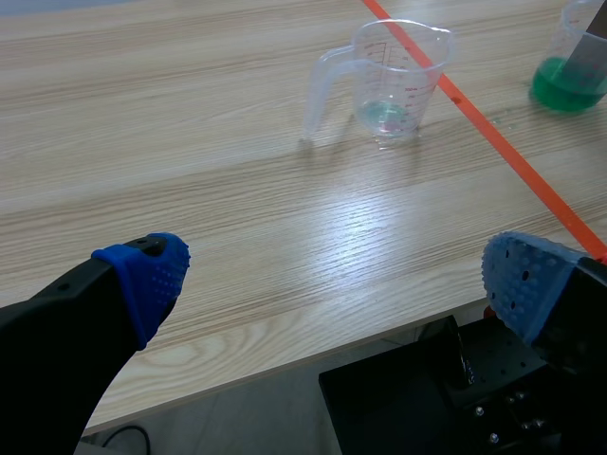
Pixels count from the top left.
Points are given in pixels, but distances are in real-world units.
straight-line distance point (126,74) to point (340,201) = 32.1 cm.
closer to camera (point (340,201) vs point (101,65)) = Point (340,201).
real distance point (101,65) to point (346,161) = 33.9 cm.
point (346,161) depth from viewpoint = 37.4 cm.
